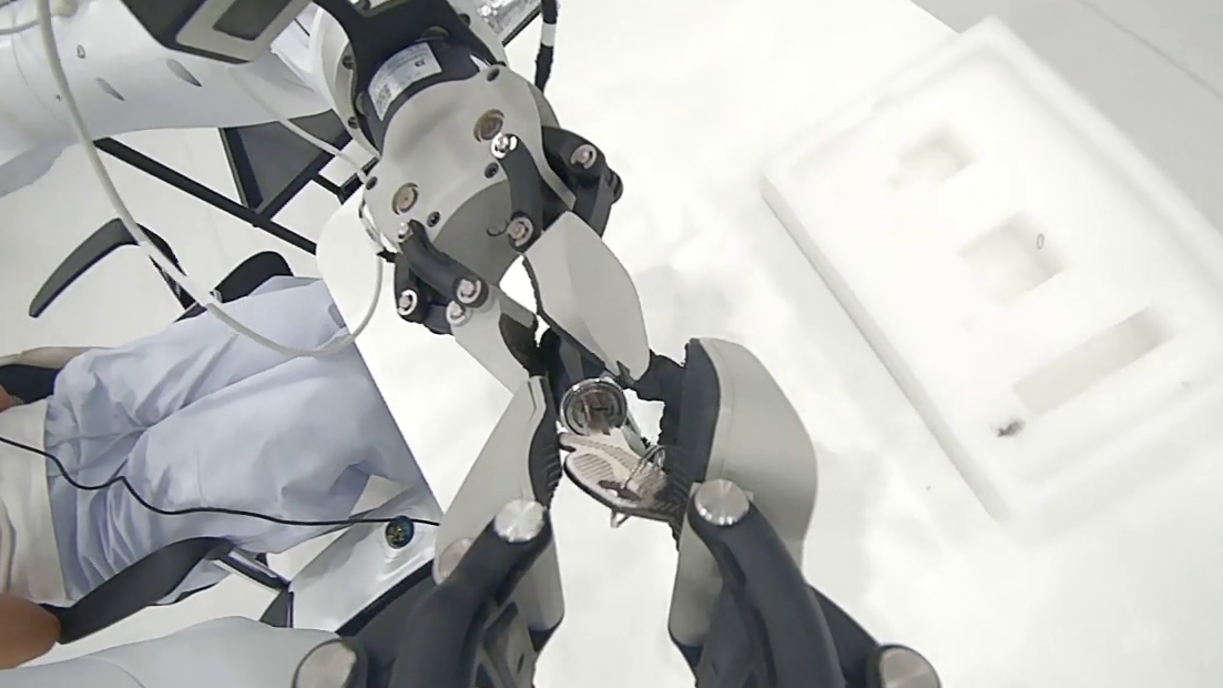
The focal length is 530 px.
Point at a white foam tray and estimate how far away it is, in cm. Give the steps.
Position in the image: (1056, 309)
Endpoints: (896, 77), (1169, 460)
Apparent size = √((1169 − 896)² + (460 − 77)²) = 470 px
Physical size ≈ 32.9 cm
Depth = focal length × physical size / apparent size = 530 × 32.9 / 470 = 37.1 cm
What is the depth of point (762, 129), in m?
0.45
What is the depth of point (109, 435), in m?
0.67
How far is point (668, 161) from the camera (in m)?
0.48
